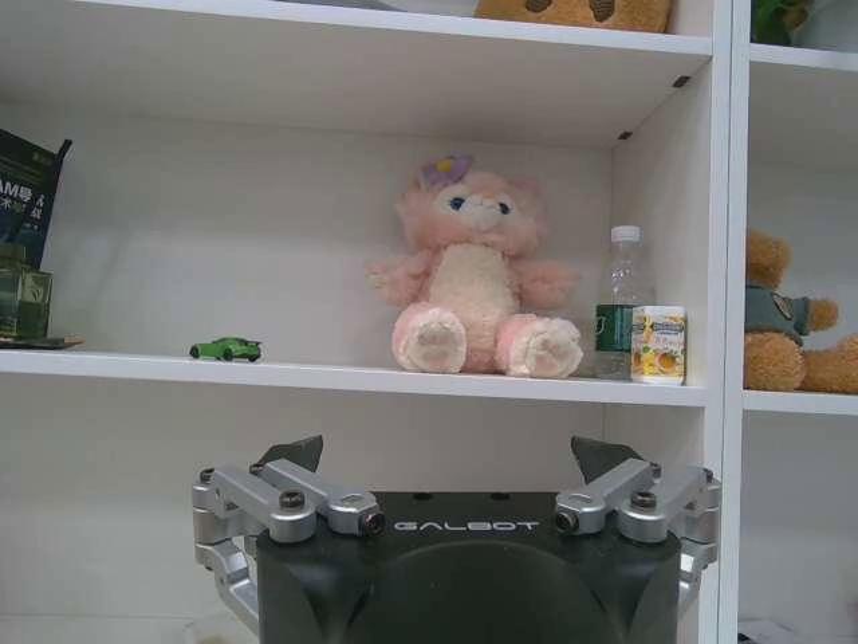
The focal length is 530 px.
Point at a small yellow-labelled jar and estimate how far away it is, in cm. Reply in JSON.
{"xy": [657, 325], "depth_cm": 53.2}
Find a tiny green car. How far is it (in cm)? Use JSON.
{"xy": [228, 349], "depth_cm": 54.3}
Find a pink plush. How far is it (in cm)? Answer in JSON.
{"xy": [465, 282], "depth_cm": 58.9}
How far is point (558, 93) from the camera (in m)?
0.600
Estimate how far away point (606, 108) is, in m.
0.632
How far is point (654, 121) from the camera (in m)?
0.633
